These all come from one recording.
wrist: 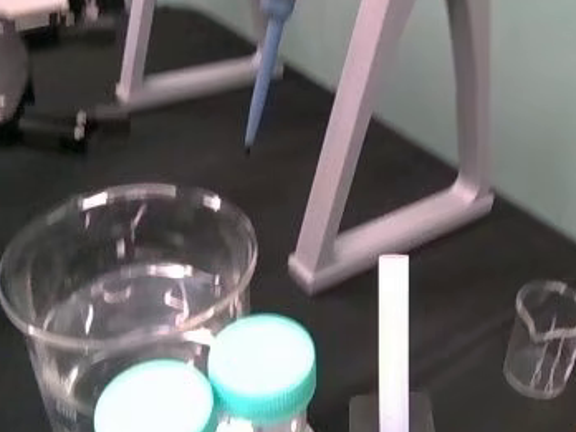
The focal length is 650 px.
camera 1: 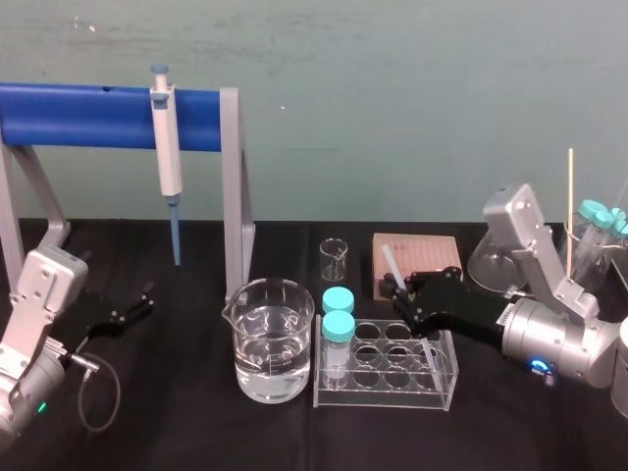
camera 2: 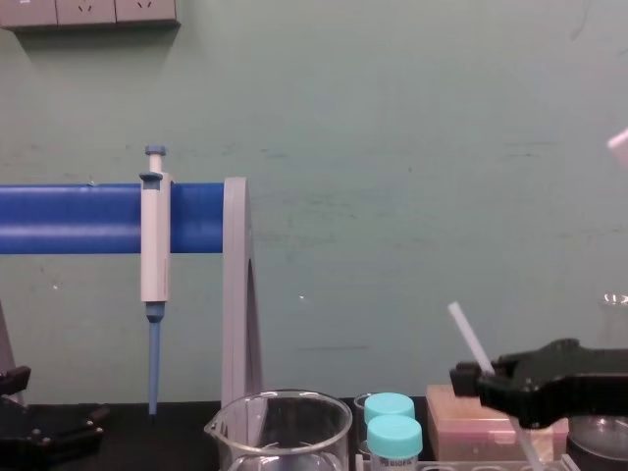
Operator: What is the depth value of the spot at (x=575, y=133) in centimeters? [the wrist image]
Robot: The camera is 72.4 cm from the spot at (x=575, y=133).
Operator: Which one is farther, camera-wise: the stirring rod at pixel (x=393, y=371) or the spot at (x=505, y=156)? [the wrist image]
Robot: The spot at (x=505, y=156) is deeper.
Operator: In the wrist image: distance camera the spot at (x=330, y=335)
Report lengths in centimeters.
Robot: Roughly 38.3 cm from the viewpoint.
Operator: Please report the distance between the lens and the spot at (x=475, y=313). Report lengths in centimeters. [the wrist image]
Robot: I'd say 39.6 cm.
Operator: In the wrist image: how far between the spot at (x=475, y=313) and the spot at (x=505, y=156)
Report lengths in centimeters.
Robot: My estimate is 48.6 cm.
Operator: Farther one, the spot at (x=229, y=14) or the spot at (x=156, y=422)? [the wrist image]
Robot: The spot at (x=229, y=14) is deeper.
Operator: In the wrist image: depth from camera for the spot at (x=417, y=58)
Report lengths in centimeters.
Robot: Approximately 88.8 cm.
